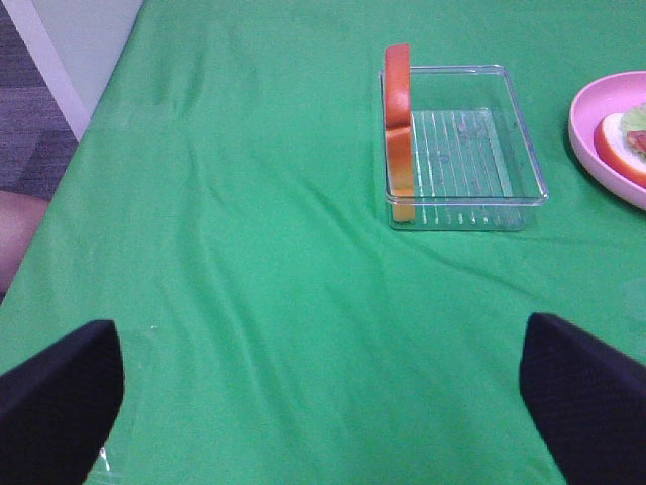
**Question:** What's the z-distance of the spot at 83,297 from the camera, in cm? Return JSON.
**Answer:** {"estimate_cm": 42.3}

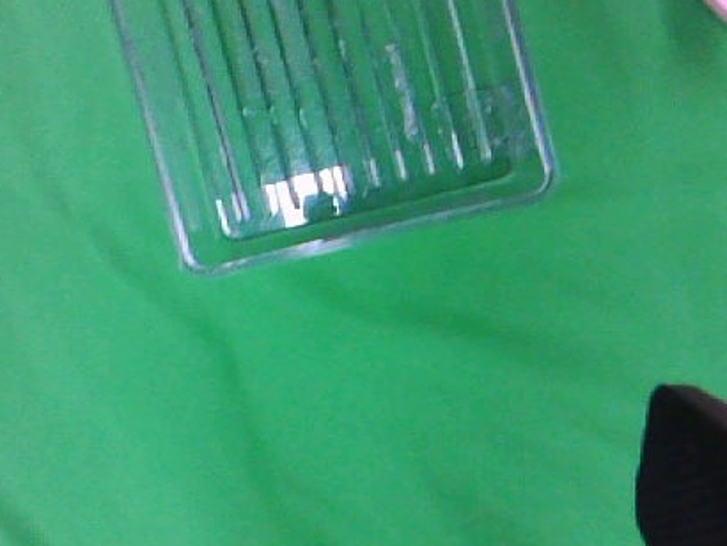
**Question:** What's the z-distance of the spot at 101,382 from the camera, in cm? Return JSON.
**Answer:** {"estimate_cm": 36.2}

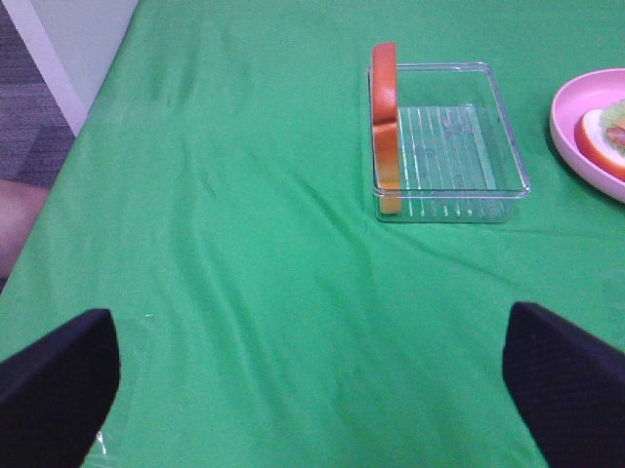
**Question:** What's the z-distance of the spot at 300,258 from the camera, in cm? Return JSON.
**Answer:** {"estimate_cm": 43.3}

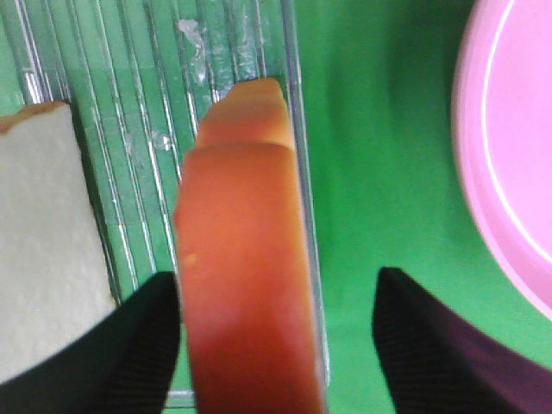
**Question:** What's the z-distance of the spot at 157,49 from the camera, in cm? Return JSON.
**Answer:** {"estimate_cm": 18.4}

